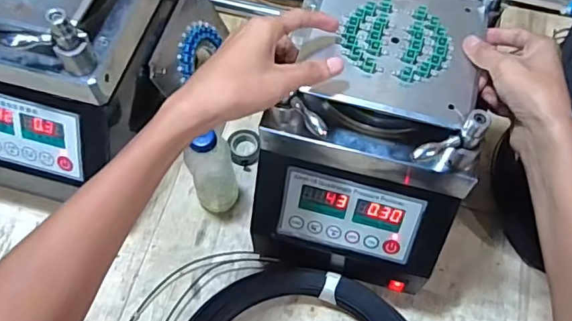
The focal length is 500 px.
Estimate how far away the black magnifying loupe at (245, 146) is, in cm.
73.7
